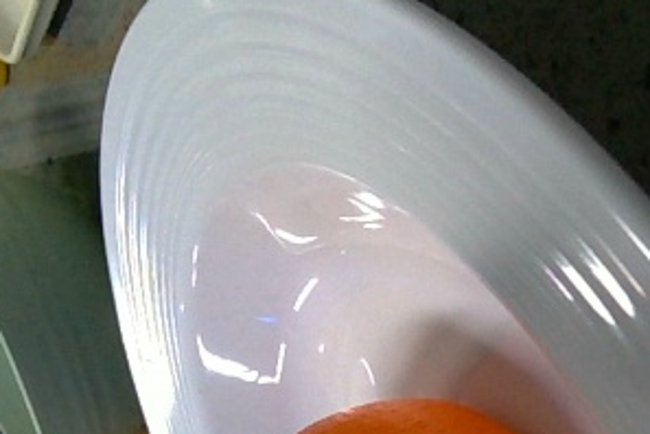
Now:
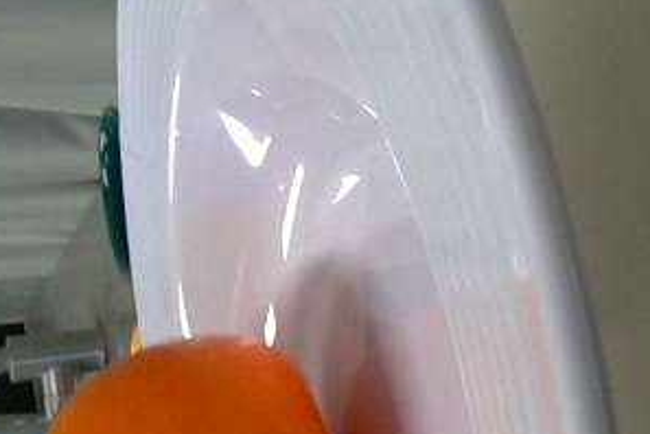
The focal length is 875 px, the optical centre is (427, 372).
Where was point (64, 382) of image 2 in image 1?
out of view
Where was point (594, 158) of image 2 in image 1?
out of view
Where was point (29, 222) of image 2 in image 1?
out of view
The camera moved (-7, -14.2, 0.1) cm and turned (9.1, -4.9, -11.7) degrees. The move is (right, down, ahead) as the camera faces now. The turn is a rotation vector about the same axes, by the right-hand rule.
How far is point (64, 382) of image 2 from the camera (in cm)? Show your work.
In image 1: out of view, so can't triangulate
Depth by eye ≈ 87.8 cm
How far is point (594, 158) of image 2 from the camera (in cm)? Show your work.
In image 1: out of view, so can't triangulate
Depth by eye ≈ 19.6 cm
